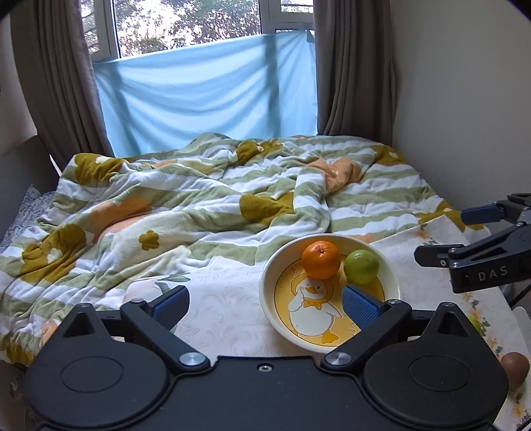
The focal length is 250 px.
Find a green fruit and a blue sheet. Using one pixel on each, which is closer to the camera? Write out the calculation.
Green fruit: pixel (362, 264), depth: about 31.4 cm
Blue sheet: pixel (253, 86), depth: about 123.1 cm
Comparison: 31.4 < 123.1
Answer: green fruit
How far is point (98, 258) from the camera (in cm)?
66.1
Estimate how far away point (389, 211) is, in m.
0.73
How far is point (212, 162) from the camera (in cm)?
100.7
